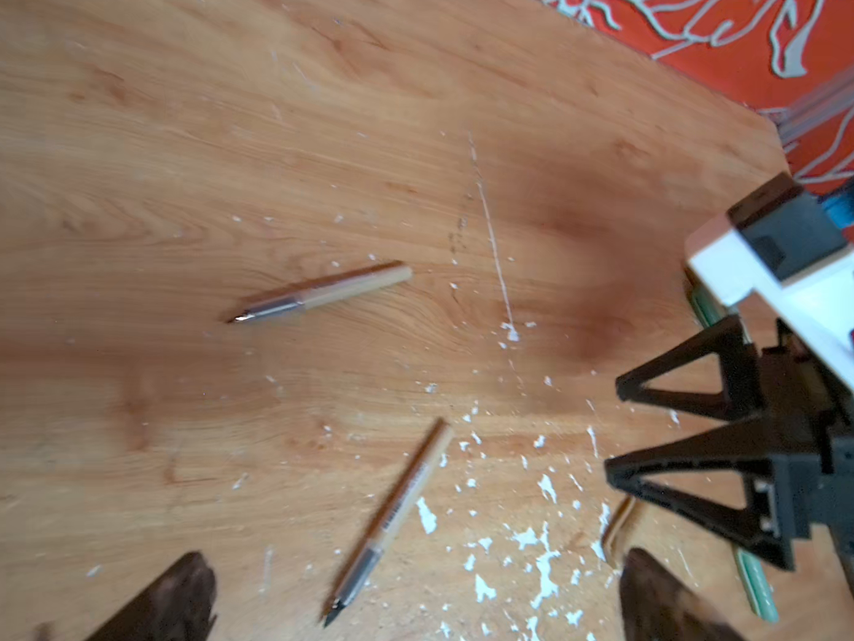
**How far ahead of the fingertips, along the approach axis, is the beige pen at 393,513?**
approx. 0.108m

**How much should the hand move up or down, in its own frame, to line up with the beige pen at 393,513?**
down 0.103m

